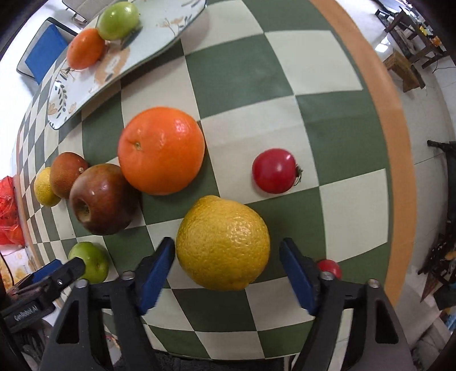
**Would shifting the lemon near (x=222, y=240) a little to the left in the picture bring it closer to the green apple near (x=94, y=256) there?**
yes

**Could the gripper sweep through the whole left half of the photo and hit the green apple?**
yes

